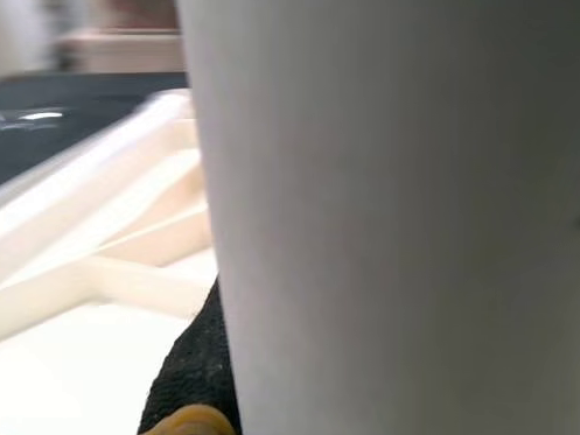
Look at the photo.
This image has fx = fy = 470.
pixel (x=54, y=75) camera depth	848 mm.
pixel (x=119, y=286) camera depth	311 mm.
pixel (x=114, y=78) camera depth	830 mm.
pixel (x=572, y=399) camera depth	56 mm.
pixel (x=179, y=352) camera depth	71 mm.
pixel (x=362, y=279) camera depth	51 mm.
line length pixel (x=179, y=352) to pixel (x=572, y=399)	53 mm.
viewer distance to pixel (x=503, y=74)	39 mm.
